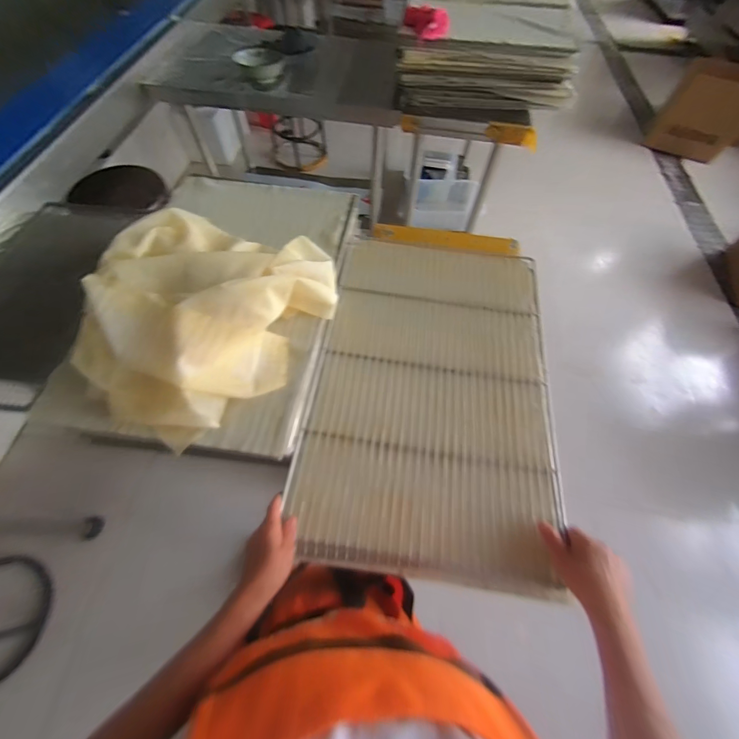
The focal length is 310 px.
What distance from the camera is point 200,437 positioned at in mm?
438

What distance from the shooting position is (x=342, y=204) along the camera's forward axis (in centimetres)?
67.5

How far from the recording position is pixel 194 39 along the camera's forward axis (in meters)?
1.433

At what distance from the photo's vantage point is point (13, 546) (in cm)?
104.7

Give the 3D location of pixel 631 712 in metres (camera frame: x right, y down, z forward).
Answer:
(0.239, 0.313, 0.287)

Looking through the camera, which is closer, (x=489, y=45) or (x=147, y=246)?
(x=147, y=246)

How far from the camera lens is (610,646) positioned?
314 mm

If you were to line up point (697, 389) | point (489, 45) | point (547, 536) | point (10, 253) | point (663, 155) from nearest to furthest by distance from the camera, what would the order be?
point (547, 536)
point (10, 253)
point (489, 45)
point (697, 389)
point (663, 155)

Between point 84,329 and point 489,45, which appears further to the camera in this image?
point 489,45

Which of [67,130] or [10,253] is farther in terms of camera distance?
[67,130]

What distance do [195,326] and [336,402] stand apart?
226mm

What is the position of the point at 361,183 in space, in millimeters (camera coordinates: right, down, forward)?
(-45, -1036, 1746)

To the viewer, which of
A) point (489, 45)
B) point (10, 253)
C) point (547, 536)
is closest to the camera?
point (547, 536)

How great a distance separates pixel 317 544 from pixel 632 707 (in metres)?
0.342

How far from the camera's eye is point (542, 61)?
3.171 ft

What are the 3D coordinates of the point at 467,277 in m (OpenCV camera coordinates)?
(0.190, -0.179, 0.611)

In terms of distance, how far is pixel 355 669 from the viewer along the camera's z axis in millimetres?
194

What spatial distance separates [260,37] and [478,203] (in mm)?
1235

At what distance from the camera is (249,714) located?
6.87 inches

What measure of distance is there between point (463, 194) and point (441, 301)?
1.348 m

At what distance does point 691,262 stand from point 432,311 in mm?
1649

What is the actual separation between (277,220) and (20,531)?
4.498ft

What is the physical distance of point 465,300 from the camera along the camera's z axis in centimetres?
59.0
